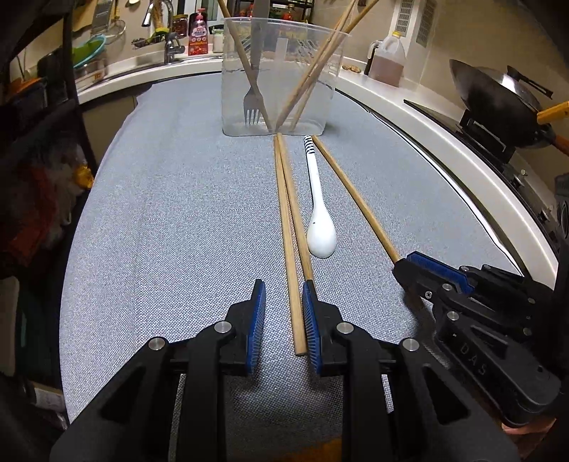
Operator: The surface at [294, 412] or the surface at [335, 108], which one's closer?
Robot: surface at [294, 412]
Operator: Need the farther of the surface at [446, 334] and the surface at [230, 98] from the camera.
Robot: surface at [230, 98]
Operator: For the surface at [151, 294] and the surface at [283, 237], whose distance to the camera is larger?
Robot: surface at [283, 237]
